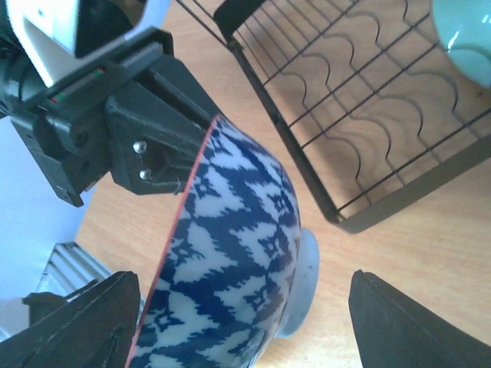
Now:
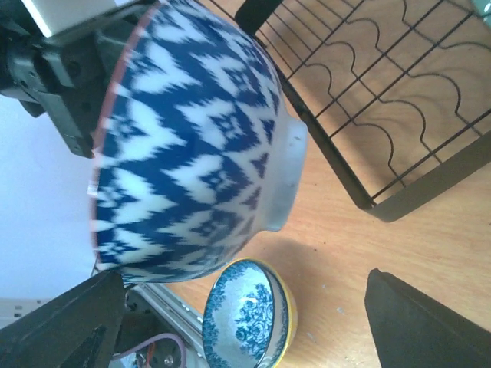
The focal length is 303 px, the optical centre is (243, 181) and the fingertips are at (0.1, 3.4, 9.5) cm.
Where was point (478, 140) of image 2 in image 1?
[437, 167]
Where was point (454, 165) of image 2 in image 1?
[415, 188]
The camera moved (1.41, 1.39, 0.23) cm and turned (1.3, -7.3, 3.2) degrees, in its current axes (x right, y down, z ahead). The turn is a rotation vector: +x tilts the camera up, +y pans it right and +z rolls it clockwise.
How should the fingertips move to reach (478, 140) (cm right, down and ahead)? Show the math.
Same point in image 1: (437, 167)
Lens distortion: small
Corrected for the turn = (437, 167) rotated by (-1.3, 7.3, -3.2) degrees = (495, 160)
Shift in y = 160 - 140 = 20 px
Pixels from centre = 160 - 181 = -21 px
Depth = (focal length * move down - pixels from centre * move ahead) / shift = (303 * 1.39 - (-21) * 0.23) / 20 = (421.17 - (-4.83)) / 20 = 426 / 20 = 21.3 cm
Right of the camera ~ 16.8 cm
Down from the camera ~ -2.9 cm
Offset = (right, down, depth) - fingertips = (16.8, -2.9, 21.3) - (0.1, 3.4, 9.5) = (16.7, -6.3, 11.8) cm
Between the fingers? no
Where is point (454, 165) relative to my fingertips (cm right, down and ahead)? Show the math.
Same point in image 1: (415, 188)
Lens distortion: small
Corrected for the turn = (415, 188) rotated by (-1.3, 7.3, -3.2) degrees = (471, 184)
Shift in y = 184 - 165 = 19 px
Pixels from centre = 184 - 181 = 3 px
Depth = (focal length * move down - pixels from centre * move ahead) / shift = (303 * 1.39 - 3 * 0.23) / 19 = (421.17 - 0.69) / 19 = 420.48 / 19 = 22.1 cm
Right of the camera ~ 15.6 cm
Down from the camera ~ -1.2 cm
Offset = (right, down, depth) - fingertips = (15.6, -1.2, 22.1) - (0.1, 3.4, 9.5) = (15.5, -4.6, 12.6) cm
Between the fingers? no
